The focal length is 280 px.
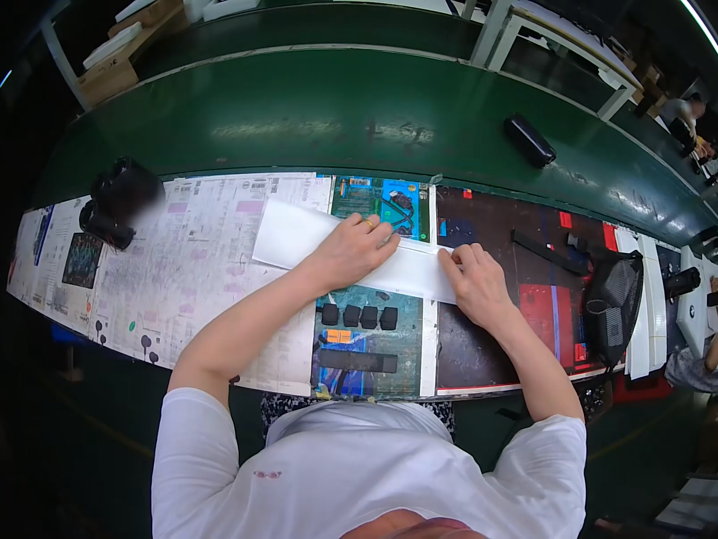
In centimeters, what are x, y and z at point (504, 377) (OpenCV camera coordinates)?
(24.6, 18.5, 39.7)

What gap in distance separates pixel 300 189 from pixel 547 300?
1.677 feet

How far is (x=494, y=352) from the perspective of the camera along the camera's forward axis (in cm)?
40.8

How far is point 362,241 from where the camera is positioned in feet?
1.247

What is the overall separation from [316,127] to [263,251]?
0.312 meters

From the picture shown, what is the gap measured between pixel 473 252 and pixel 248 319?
33.5 cm

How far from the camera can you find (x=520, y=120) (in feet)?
1.650

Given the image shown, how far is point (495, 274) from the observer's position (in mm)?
375

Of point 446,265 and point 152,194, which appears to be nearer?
point 446,265

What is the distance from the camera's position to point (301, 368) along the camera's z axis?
39.1 centimetres

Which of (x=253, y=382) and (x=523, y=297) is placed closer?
(x=253, y=382)

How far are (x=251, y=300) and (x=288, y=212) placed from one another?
15.5cm

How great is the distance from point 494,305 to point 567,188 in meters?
0.428

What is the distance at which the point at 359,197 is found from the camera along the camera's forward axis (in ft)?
1.584

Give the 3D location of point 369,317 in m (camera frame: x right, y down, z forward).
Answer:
(0.016, 0.072, 0.410)

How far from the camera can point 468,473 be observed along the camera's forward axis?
234 millimetres

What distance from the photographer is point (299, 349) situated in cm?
40.1

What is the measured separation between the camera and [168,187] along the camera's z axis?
0.494 meters

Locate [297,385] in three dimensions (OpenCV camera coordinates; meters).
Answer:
(-0.096, 0.176, 0.386)

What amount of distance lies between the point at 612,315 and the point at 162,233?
3.112 ft
